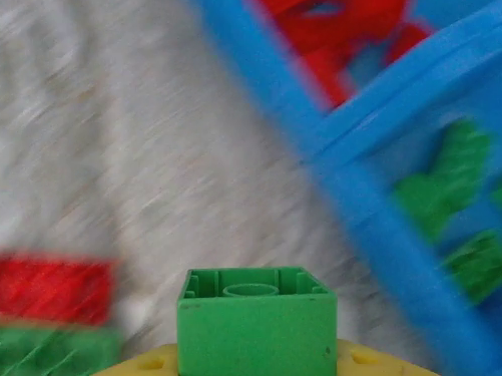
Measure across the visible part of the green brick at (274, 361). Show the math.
Physical span ~ 2.9 cm
Endpoints: (178, 361), (336, 361)
Span in pixels = 336 - 178 = 158 px
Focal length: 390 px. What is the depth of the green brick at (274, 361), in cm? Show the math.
Depth = focal length * physical span / span in pixels = 390 * 2.9 / 158 = 7.2 cm
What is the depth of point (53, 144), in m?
0.226
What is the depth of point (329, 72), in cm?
24.5
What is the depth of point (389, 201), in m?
0.206
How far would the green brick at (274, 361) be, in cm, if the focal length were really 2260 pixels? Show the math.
Depth = focal length * physical span / span in pixels = 2260 * 2.9 / 158 = 41.5 cm
